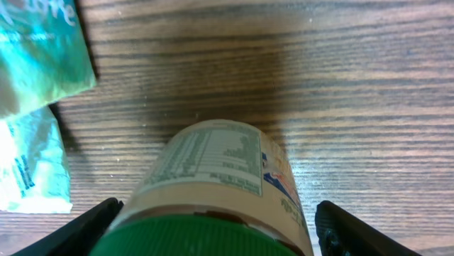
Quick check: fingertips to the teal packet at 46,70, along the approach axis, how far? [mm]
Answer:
About 9 millimeters.
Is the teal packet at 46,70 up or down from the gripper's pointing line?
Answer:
Up.
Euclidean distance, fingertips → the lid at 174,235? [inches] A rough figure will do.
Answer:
2 inches.
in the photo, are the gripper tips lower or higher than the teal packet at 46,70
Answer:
Lower.
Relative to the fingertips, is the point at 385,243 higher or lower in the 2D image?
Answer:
Lower.
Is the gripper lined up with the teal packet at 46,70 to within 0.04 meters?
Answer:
Nope.
